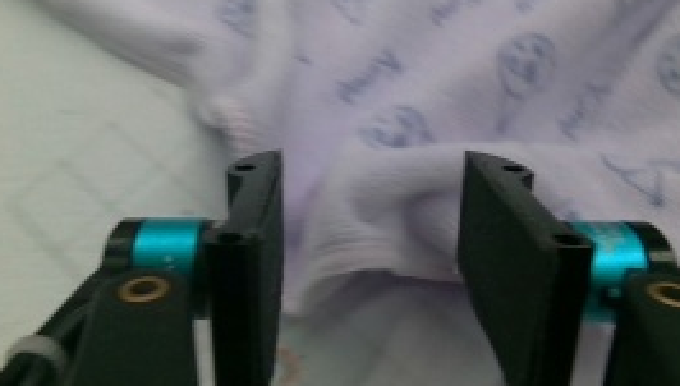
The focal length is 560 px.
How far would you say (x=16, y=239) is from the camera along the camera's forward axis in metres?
0.159

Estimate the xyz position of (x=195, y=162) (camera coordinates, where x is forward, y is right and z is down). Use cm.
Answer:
(17.5, -4.6, -1.0)

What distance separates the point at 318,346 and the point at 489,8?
0.146m

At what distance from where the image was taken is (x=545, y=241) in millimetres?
77

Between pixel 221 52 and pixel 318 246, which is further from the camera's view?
pixel 221 52

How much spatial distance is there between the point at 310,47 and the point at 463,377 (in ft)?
0.396

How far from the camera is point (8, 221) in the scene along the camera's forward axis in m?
0.161

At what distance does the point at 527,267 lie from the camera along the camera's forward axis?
0.267ft

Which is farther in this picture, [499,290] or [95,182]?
[95,182]

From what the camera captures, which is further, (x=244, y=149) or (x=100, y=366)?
(x=244, y=149)

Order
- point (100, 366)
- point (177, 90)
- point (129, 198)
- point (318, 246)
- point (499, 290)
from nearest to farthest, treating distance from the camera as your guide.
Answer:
point (100, 366) < point (499, 290) < point (318, 246) < point (129, 198) < point (177, 90)

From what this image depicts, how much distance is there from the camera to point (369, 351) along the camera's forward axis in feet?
0.491

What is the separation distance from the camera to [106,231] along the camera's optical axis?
162mm

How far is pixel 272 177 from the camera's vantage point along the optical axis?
0.311 ft

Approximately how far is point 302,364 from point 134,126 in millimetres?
95

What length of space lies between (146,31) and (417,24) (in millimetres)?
101

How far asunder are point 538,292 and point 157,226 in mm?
56

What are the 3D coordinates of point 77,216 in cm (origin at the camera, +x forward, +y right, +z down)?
(16.4, -7.9, 0.7)

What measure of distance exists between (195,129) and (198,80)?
2.1 centimetres

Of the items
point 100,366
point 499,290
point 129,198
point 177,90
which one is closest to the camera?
point 100,366

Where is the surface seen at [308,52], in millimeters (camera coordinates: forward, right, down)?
(198, -12, -51)

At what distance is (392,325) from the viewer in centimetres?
15.4

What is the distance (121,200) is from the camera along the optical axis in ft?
0.548
